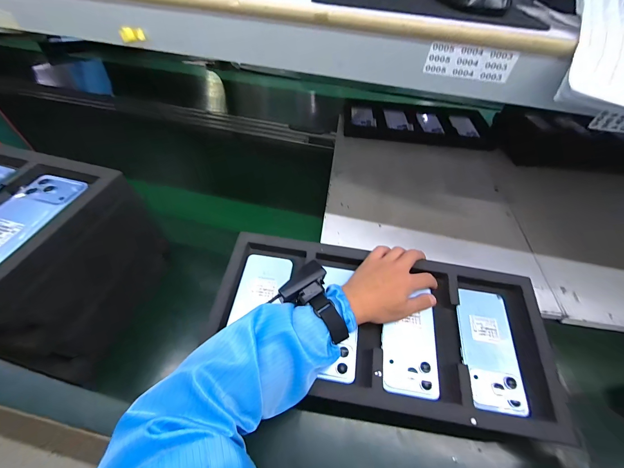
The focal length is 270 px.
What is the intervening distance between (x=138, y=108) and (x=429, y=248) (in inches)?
43.78

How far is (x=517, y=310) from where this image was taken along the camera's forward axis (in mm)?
406

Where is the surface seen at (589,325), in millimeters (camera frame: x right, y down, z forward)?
(492, 162, 476)

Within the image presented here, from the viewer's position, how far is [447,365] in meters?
0.367

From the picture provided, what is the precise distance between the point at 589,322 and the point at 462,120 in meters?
0.673

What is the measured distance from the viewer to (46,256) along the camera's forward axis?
0.307m

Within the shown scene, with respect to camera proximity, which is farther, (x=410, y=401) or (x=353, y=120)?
(x=353, y=120)

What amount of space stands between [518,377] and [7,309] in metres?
0.608

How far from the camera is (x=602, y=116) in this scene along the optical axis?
0.967ft

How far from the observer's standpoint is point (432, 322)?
40.5 centimetres

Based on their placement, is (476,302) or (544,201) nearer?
(476,302)

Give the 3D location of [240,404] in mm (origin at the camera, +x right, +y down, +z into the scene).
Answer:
(-73, 173, 272)

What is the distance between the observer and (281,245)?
448 millimetres

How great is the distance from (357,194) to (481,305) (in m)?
0.366

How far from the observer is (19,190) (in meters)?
0.359

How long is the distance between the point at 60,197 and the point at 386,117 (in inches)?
34.51

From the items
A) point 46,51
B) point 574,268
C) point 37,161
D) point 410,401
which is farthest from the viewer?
point 46,51

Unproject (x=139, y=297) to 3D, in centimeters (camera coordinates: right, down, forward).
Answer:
(-28.6, 10.5, 44.5)

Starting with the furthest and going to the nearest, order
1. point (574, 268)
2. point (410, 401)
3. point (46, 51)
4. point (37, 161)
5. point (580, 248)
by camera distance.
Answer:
1. point (46, 51)
2. point (580, 248)
3. point (574, 268)
4. point (37, 161)
5. point (410, 401)

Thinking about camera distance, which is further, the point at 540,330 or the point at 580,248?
the point at 580,248

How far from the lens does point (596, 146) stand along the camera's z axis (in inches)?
27.04

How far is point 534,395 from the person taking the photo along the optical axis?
1.147 ft

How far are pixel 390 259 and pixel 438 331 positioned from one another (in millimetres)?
126
